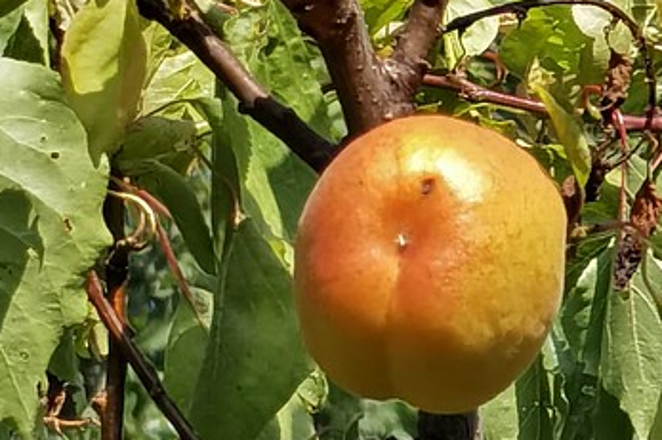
- The ripe apricot @ [428, 265] width? No need to be exact. Spell it out.
- Forty-three millimetres.
- which is nearer, the tree branch @ [109, 408] or the thick branch @ [170, 20]
- The thick branch.
- How far is the thick branch @ [170, 20] from the ripe apricot @ [428, 265]? No need to be exact. Spell it out.
- Seventy-eight millimetres.
- How far does the ripe apricot @ [428, 265] lie from the point of view of this shot? No need to be exact. Spell it out.
- Four hundred fourteen millimetres.
